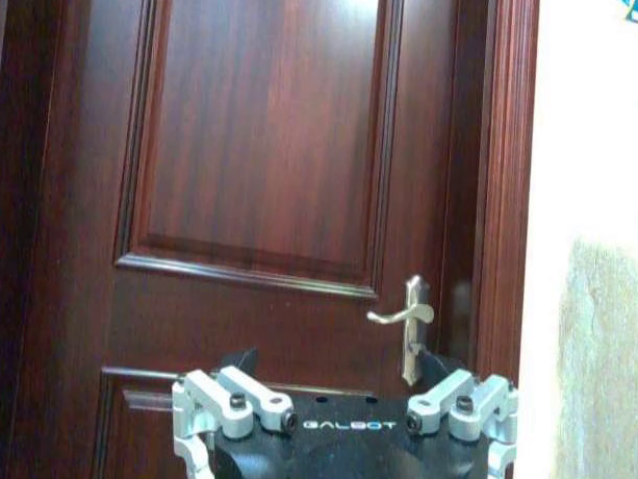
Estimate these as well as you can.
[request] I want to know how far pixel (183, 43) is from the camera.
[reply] 55.3 centimeters
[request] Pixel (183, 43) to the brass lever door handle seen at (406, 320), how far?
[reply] 50.2 centimeters
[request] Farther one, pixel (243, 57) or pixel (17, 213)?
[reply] pixel (243, 57)
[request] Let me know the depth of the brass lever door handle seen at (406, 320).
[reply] 56.9 centimeters
